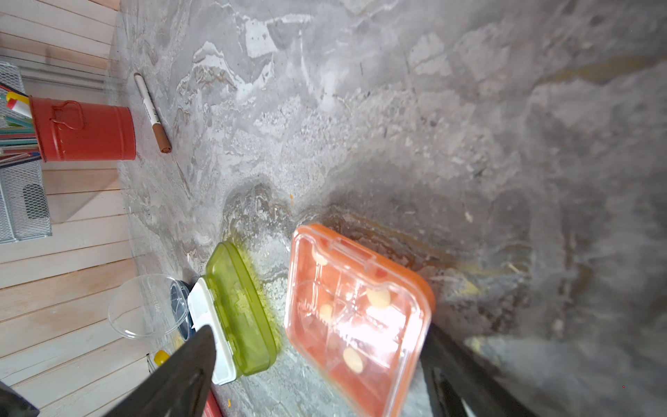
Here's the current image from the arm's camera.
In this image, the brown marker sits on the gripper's left.
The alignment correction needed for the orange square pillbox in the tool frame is 0.6 in to the right and 0.3 in up.
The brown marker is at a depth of 11.8 in.
